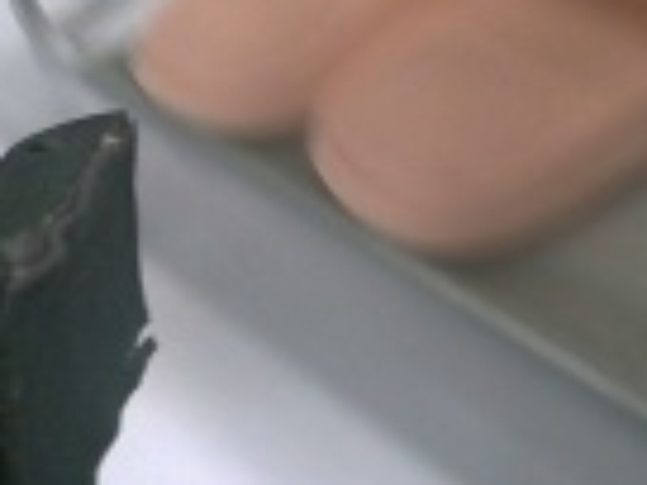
What's the camera's distance to the surface at x=425, y=92?
A. 325 millimeters
B. 594 millimeters
C. 1085 millimeters
A
Work out how far the surface at x=625, y=368 is from the camera's viewpoint.
A. 579 millimeters
B. 1165 millimeters
C. 288 millimeters
D. 2342 millimeters
C
Give me the depth of the pink slippers at x=497, y=16.
A. 338 millimeters
B. 220 millimeters
A
What depth does the camera see the surface at x=511, y=54 at?
A. 230 millimeters
B. 326 millimeters
B
Would you say the surface at x=216, y=444 or the surface at x=102, y=54 is farther from the camera?
A. the surface at x=216, y=444
B. the surface at x=102, y=54
B
The surface at x=306, y=268 closer than 500 millimeters to the lens?
A. No
B. Yes
B
What's the camera's distance to the surface at x=463, y=401?
A. 590 millimeters
B. 1174 millimeters
C. 297 millimeters
C
Determine the distance from the pink slippers at x=497, y=16 to the surface at x=463, y=401.
A. 128 millimeters
B. 68 millimeters
A
